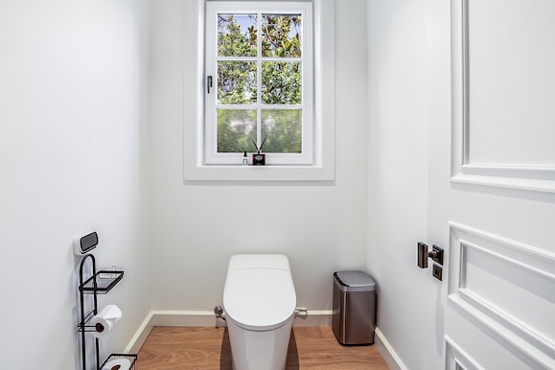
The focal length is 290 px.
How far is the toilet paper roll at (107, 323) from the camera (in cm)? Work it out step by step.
Edges: (117, 305), (93, 335)
Actual span ≈ 13.8 cm
Apparent span = √((117 − 93)² + (335 − 305)²) = 38 px
Depth = focal length × actual span ÷ apparent span = 290 × 13.8 ÷ 38 = 105.3 cm
